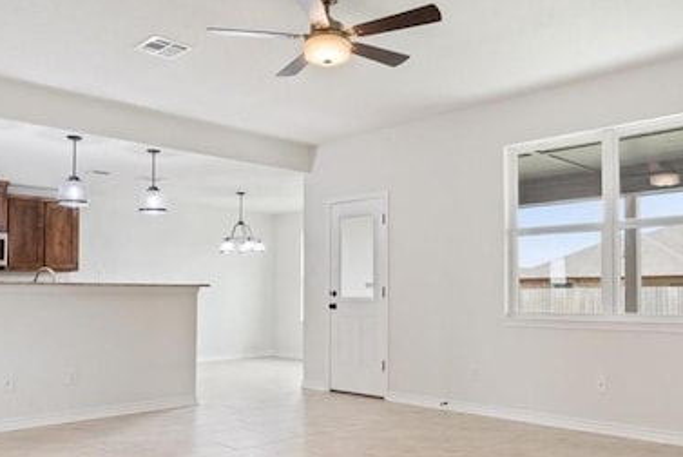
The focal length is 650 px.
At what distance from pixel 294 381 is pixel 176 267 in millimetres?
3459

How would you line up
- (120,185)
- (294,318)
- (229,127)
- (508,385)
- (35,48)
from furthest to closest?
(294,318)
(120,185)
(229,127)
(508,385)
(35,48)

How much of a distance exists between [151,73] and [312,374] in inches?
144

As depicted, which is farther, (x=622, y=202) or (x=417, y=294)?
(x=417, y=294)

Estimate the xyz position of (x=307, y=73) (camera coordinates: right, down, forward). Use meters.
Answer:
(-0.25, -1.16, 5.05)

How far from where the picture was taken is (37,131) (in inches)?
235

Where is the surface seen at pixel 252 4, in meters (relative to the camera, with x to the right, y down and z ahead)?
(-0.50, -1.26, 3.85)

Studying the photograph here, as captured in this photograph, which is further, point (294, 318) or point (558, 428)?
point (294, 318)

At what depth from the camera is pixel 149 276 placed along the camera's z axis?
10.0 meters

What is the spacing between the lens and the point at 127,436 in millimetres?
4749

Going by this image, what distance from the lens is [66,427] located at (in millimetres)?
5098

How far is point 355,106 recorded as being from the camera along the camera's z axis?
5.89 m

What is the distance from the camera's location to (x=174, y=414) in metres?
5.63

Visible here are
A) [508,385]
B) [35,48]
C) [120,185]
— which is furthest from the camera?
[120,185]

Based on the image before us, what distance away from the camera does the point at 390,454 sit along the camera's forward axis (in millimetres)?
4159

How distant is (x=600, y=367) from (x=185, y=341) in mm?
3715

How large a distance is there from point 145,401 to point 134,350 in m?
0.47

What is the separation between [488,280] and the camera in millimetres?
5648

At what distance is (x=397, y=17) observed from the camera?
328 centimetres

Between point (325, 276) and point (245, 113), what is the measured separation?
199 cm

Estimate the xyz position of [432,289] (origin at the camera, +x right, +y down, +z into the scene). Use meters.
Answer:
(0.86, 0.58, 6.09)

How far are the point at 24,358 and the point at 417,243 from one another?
11.5 ft
